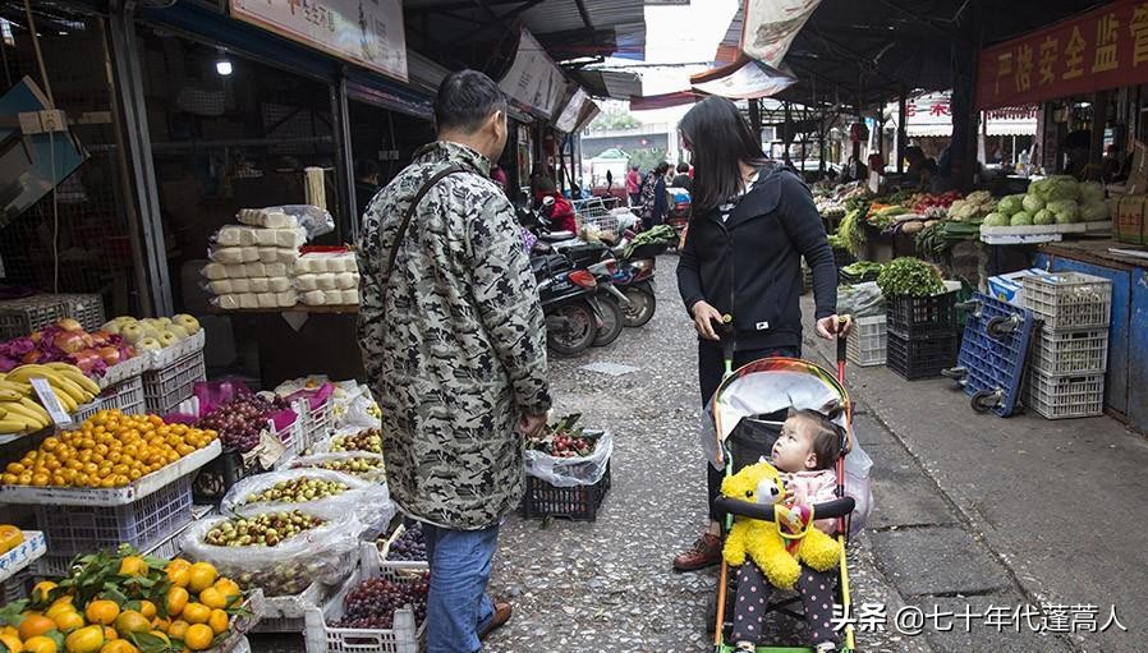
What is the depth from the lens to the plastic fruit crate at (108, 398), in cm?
400.8
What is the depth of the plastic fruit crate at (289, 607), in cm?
329.3
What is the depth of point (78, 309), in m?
4.535
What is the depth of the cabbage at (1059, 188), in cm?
694.1
